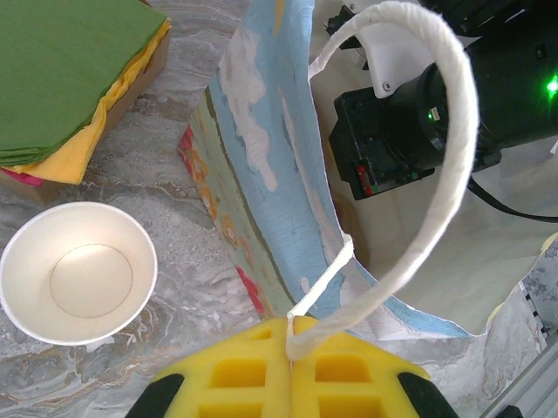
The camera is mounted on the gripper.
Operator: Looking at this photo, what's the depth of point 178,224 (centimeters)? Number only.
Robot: 35.0
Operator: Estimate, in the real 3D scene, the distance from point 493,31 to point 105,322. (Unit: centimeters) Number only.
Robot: 29.7
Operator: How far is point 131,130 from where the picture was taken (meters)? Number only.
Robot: 0.354
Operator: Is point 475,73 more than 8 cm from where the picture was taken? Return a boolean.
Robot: true
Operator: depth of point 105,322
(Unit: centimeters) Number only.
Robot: 25.2
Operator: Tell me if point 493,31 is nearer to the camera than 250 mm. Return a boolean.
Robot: true
